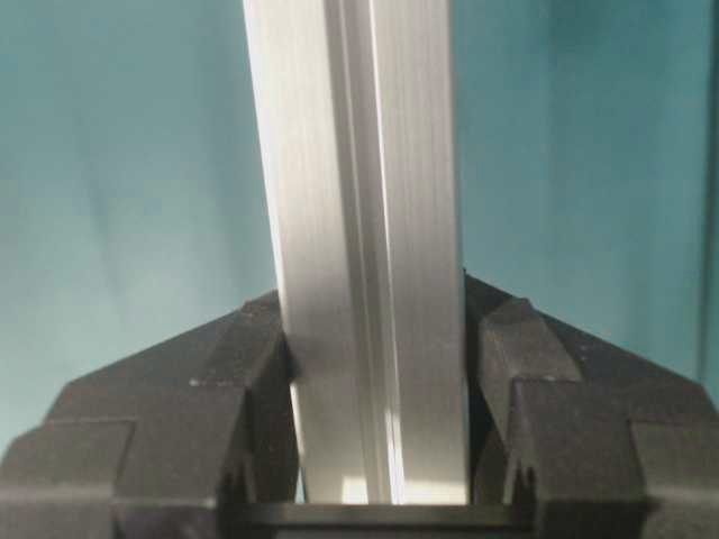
Operator: Calculate the distance from point column 297, row 254 to the metal rail located at column 366, row 247. [millimetres] No need to be exact.
Robot: 11 millimeters
Operator: Can you tell if the teal counter located at column 124, row 167 is more than 200 millimeters away from the camera? True or false?
Robot: true
Operator: Distance of the teal counter located at column 124, row 167 relative to point column 284, row 70, in millimetres? No need to be exact.
Robot: 313 millimeters
Operator: What's the distance from my viewpoint to the metal rail located at column 366, row 247, in millimetres? No need to be exact.
Robot: 117 millimeters
Operator: What's the depth of point column 412, row 239 in this frame, in millimetres? No need to be exact.
Robot: 115 millimeters
Operator: Relative to the camera, is point column 504, row 209 nearer than point column 327, row 328? True or false?
Robot: false
